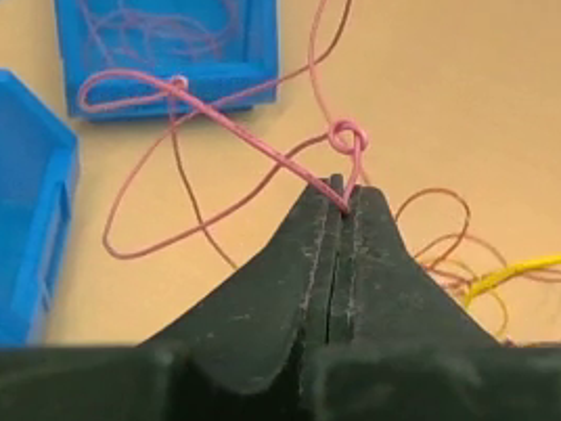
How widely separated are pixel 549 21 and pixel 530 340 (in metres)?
0.370

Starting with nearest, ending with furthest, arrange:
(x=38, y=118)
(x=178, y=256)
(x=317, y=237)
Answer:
(x=317, y=237) → (x=38, y=118) → (x=178, y=256)

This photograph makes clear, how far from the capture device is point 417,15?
29.84 inches

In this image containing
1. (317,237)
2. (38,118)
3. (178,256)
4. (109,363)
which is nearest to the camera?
(109,363)

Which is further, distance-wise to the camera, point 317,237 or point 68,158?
point 68,158

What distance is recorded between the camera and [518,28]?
2.494ft

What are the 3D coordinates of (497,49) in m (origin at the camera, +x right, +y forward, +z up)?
(0.202, 0.738, 0.150)

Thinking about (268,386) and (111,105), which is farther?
(111,105)

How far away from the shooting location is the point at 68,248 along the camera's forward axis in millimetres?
562

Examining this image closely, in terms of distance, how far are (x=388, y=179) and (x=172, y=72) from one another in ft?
0.603

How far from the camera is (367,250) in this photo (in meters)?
0.107

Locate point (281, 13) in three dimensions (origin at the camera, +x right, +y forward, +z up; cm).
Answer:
(0.1, 74.1, 18.0)

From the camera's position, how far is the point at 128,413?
0.121 ft

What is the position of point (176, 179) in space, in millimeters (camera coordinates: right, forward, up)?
(-74, 606, 24)

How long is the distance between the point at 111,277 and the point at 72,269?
0.085 ft

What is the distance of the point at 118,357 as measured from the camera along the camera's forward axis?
0.120ft

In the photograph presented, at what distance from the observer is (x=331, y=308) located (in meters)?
0.090

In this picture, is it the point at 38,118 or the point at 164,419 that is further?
the point at 38,118

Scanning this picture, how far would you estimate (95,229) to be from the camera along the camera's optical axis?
0.574 meters

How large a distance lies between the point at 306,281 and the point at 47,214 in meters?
0.434

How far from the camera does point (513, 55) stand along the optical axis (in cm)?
73.3

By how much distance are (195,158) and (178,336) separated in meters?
0.540

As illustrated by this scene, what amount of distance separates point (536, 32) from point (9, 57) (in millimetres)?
473
